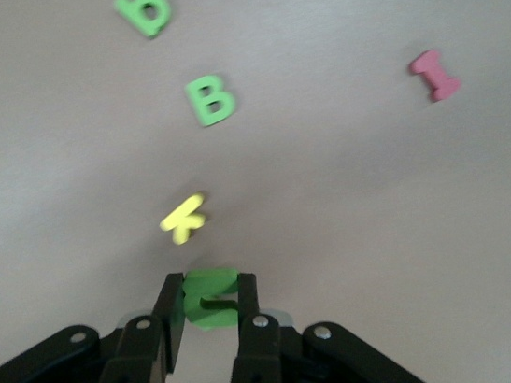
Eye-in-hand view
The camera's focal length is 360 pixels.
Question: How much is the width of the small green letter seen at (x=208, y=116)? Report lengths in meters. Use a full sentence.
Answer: Width-wise, the small green letter seen at (x=208, y=116) comes in at 0.024 m.

